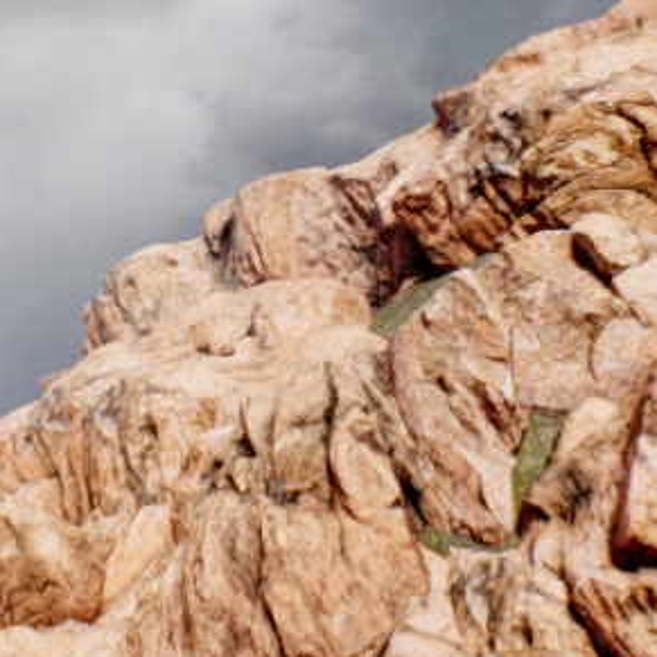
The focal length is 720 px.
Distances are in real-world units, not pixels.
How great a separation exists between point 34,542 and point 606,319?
43.8 meters

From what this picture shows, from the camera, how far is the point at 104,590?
5794 centimetres

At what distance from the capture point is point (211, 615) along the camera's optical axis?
27.2m

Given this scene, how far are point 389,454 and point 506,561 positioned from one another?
5.60m

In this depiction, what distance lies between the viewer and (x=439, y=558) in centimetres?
2622

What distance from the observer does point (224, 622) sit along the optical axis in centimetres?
2723

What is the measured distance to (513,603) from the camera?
22120mm

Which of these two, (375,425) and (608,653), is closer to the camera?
(608,653)

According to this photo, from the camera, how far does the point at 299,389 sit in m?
28.7

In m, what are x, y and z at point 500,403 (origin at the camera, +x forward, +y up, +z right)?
(26.04, -2.19, 5.57)

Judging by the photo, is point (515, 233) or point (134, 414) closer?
point (515, 233)

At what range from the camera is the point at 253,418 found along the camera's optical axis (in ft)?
103

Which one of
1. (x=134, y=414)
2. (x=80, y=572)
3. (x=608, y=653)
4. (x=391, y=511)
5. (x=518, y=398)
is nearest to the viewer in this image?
(x=608, y=653)

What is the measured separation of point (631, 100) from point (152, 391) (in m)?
55.9

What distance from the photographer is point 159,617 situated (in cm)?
3372

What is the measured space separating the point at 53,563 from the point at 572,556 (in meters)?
42.5

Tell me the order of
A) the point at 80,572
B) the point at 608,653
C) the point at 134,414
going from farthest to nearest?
1. the point at 134,414
2. the point at 80,572
3. the point at 608,653

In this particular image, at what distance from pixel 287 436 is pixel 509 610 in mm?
9471

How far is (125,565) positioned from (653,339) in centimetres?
4599

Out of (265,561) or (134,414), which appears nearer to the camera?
(265,561)

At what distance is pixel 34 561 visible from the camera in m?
52.5

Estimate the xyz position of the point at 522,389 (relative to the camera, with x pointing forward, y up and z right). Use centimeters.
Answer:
(2739, -182, 666)

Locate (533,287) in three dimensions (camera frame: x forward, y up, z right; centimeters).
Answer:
(2849, 181, 758)
